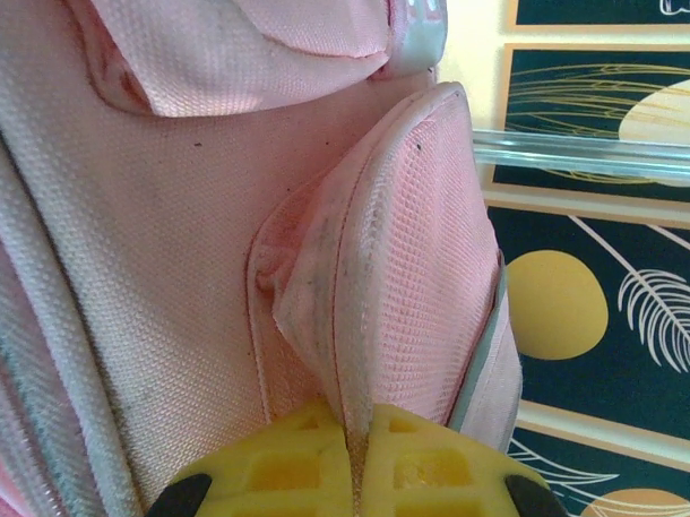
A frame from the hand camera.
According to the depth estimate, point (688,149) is 0.683 m from the camera.
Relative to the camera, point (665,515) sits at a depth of 0.617 m.
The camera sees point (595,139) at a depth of 0.719 m.
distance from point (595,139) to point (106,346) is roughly 0.804 m
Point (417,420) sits 0.082 m from the camera.
